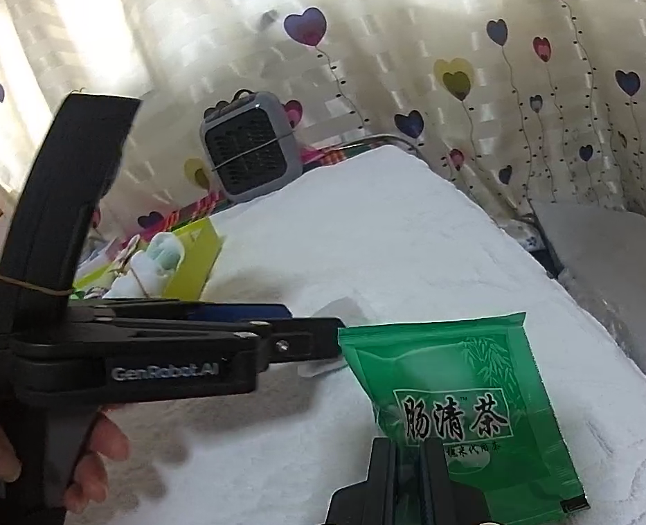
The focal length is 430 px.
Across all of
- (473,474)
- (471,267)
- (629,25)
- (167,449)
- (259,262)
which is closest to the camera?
(473,474)

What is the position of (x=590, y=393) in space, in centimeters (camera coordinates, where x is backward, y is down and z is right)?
(-13.8, 4.9, 10.5)

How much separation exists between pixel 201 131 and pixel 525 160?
1.784 ft

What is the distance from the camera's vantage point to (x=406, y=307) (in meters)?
0.234

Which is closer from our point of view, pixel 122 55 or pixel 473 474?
pixel 473 474

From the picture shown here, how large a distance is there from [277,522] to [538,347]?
0.137 metres

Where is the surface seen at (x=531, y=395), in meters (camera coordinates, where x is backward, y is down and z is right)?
(-0.128, 0.044, 0.071)

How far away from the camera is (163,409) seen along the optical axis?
241 mm

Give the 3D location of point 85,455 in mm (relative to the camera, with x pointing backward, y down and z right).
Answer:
(-137, 68, -97)

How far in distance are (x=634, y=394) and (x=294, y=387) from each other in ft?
0.526

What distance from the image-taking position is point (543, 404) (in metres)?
0.126

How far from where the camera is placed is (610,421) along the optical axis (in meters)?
0.124

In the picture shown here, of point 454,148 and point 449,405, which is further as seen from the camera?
point 454,148

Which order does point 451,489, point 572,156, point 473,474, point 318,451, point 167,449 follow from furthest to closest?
point 572,156, point 167,449, point 318,451, point 473,474, point 451,489

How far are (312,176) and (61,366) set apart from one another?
43.7 cm

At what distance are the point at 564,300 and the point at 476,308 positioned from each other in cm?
4.7

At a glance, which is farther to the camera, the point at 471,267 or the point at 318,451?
the point at 471,267

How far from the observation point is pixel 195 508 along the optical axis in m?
0.167

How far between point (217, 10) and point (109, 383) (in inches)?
24.65

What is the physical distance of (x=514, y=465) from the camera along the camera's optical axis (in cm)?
11.2

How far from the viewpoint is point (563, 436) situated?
0.420 ft

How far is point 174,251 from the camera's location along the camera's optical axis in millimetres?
324

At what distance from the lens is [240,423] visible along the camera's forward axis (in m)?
0.204
